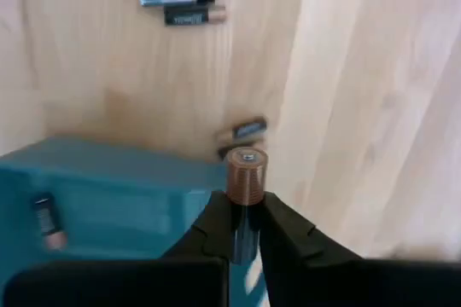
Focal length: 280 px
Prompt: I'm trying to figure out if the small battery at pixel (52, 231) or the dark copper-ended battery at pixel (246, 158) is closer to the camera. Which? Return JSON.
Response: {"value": "dark copper-ended battery"}

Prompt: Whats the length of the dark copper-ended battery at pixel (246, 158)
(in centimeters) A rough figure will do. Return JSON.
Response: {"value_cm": 2}

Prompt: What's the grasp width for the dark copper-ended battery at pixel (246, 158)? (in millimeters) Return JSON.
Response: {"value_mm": 12}

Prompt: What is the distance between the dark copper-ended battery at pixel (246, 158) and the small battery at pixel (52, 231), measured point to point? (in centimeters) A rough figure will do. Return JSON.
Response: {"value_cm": 23}

